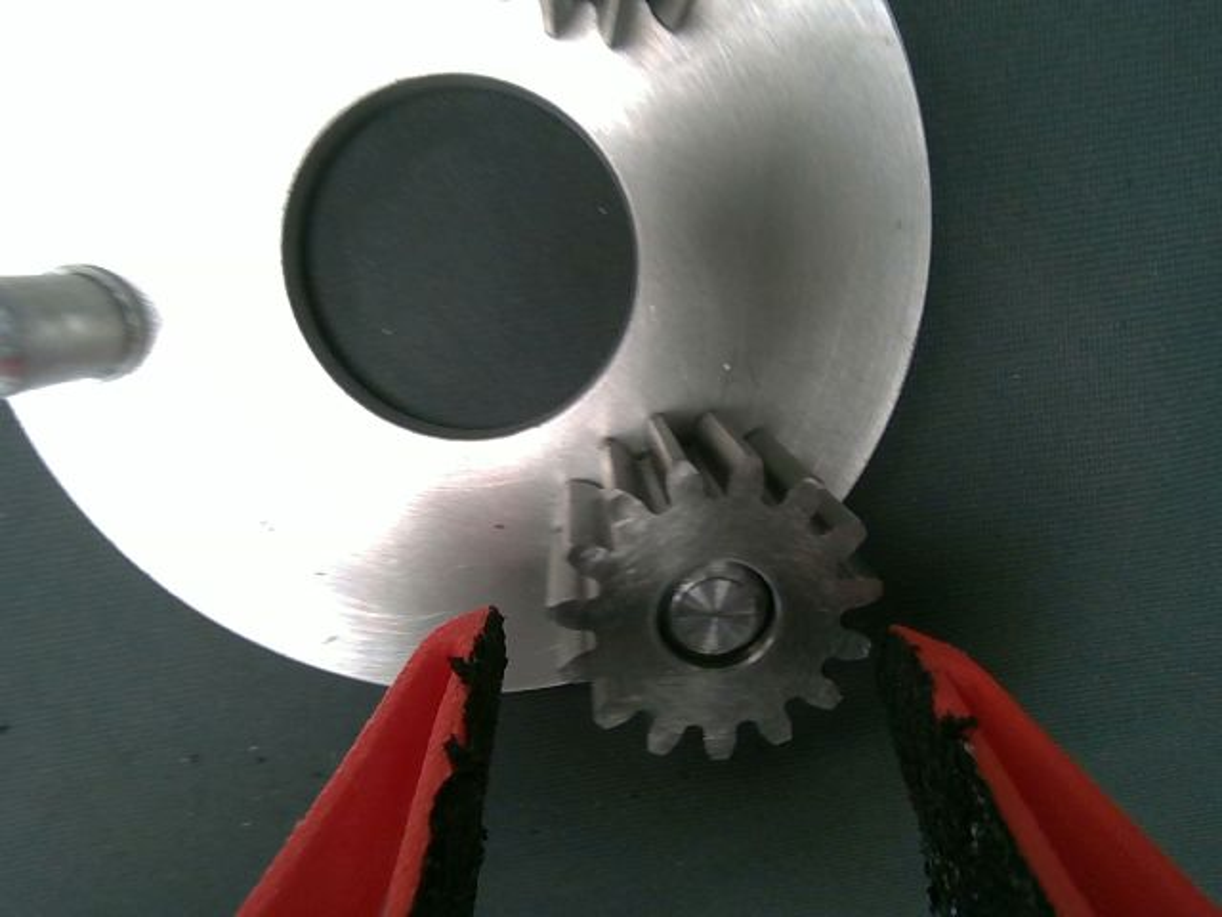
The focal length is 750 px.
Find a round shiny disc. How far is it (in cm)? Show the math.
Location: (329, 530)
Endpoints: (155, 344), (911, 344)
Apparent size = 911 - 155 = 756 px
Physical size ≈ 10.8 cm
Depth = focal length × physical size / apparent size = 750 × 10.8 / 756 = 10.7 cm
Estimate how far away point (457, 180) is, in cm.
10.6
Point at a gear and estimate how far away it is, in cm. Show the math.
Location: (707, 568)
Endpoints: (688, 726), (741, 440)
Apparent size = √((741 - 688)² + (726 - 440)²) = 291 px
Physical size ≈ 3.7 cm
Depth = focal length × physical size / apparent size = 750 × 3.7 / 291 = 9.5 cm
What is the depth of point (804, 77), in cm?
9.9
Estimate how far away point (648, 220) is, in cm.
10.3
